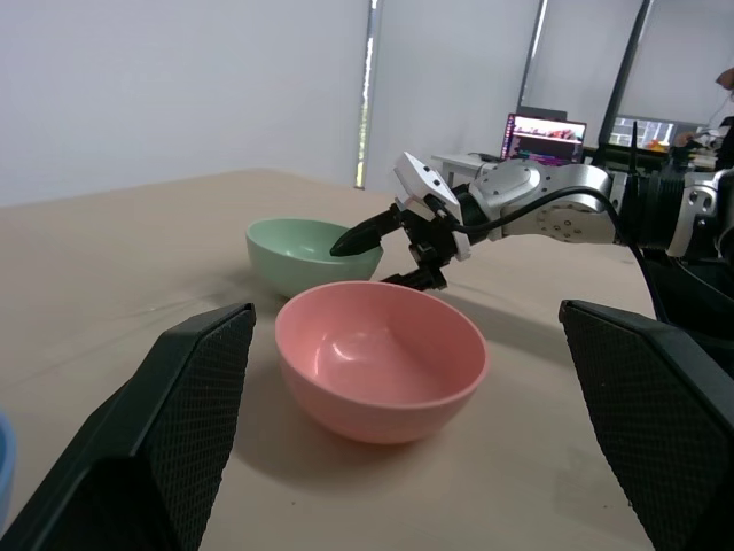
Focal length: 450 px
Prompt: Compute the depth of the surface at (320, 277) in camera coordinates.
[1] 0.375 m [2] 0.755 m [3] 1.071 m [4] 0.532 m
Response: [1]

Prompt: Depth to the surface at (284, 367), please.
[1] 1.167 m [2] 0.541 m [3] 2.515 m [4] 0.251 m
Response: [4]

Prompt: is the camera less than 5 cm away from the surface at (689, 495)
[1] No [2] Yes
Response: [1]

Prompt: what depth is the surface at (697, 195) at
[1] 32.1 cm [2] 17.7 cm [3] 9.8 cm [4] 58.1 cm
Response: [1]

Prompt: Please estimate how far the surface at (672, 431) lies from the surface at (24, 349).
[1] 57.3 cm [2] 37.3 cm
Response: [2]

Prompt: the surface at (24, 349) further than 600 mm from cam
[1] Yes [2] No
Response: [2]

